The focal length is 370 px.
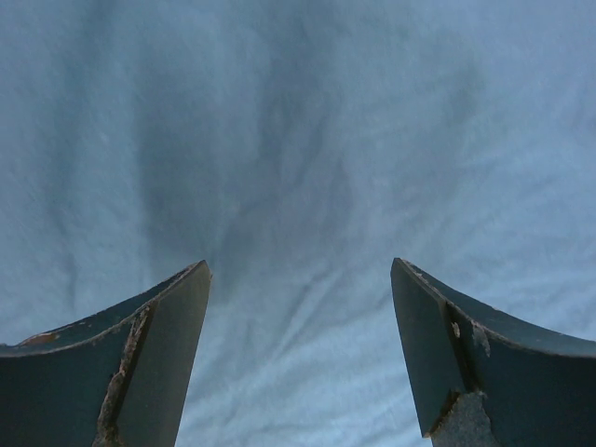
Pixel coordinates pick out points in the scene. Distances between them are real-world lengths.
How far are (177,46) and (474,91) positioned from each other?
12.8 centimetres

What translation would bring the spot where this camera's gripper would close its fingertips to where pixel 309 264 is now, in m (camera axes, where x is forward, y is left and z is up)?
(0.021, -0.005, 0.000)

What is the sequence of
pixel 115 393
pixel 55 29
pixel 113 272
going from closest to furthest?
pixel 115 393 → pixel 55 29 → pixel 113 272

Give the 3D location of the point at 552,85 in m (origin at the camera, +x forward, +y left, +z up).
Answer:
(0.173, -0.119, 0.067)

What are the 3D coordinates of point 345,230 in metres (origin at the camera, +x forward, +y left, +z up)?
(0.169, -0.019, -0.003)

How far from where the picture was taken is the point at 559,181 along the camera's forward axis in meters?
0.189

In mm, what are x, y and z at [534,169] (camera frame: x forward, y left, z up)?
(184, -117, 28)

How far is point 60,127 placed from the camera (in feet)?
0.434

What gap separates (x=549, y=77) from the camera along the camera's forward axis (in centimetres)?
17.1

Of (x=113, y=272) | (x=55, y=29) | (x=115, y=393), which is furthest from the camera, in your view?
(x=113, y=272)

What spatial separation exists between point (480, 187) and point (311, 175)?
0.086m

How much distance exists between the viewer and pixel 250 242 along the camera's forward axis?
0.528ft

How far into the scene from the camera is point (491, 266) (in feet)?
0.638

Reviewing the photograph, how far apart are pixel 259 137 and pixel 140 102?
46 mm

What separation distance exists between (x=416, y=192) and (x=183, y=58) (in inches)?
4.52

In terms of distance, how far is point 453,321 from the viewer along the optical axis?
3.51 inches

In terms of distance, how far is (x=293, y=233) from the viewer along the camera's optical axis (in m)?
0.164

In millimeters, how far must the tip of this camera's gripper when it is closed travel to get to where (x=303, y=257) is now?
19

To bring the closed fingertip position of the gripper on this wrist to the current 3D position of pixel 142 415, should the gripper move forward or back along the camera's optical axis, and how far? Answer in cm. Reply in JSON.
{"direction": "back", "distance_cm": 6.0}

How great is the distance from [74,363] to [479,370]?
78mm

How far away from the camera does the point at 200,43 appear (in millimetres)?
135

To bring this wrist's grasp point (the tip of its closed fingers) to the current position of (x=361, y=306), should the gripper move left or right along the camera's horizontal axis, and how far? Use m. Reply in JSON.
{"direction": "right", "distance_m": 0.031}

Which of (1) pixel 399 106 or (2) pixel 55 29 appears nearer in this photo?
(2) pixel 55 29

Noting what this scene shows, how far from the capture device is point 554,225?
0.197 meters

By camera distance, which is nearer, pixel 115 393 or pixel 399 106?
pixel 115 393

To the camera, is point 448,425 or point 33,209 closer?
point 448,425

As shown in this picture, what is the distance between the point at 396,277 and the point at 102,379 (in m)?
0.104
